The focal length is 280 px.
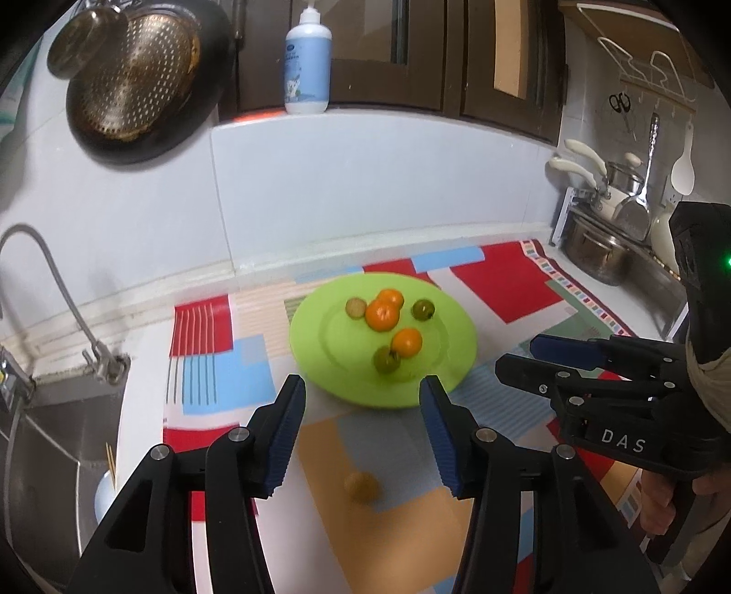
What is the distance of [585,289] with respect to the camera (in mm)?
440

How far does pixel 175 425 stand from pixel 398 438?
0.718 feet

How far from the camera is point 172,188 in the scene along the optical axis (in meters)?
0.27

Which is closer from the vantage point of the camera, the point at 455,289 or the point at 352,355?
the point at 352,355

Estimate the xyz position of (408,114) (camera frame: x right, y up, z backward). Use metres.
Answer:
(0.070, 0.293, -0.343)

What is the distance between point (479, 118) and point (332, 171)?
0.33 metres

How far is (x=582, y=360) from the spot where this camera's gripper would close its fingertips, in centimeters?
14.5

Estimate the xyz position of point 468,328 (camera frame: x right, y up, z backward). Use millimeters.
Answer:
(129, -23, -323)

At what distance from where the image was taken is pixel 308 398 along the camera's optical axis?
0.27m

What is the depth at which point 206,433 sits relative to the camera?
0.22 m

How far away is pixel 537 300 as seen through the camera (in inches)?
15.95

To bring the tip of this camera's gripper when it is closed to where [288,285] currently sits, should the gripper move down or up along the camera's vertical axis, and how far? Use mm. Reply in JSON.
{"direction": "up", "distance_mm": 69}

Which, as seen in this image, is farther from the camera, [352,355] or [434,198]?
[434,198]

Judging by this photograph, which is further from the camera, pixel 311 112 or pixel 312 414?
pixel 311 112

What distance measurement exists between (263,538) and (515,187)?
654 mm

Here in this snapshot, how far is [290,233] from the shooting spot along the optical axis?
0.37 meters

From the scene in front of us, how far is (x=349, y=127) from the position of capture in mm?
307

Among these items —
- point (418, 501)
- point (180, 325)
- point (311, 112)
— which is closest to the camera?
point (418, 501)

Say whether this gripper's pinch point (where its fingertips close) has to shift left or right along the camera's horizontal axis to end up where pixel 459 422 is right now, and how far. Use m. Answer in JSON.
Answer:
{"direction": "right", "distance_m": 0.032}

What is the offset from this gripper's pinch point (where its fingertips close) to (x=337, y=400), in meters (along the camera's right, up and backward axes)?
(-0.024, -0.054, -0.137)

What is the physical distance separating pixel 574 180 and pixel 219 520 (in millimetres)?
840

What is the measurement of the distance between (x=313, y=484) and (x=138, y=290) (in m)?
0.36

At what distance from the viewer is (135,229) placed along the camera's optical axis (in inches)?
10.59

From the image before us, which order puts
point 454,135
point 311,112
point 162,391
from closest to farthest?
point 162,391 < point 311,112 < point 454,135

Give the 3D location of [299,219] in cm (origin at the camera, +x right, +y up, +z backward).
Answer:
(-8.6, 12.5, -36.5)

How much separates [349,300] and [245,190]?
0.20 m

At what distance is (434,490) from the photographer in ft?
0.64
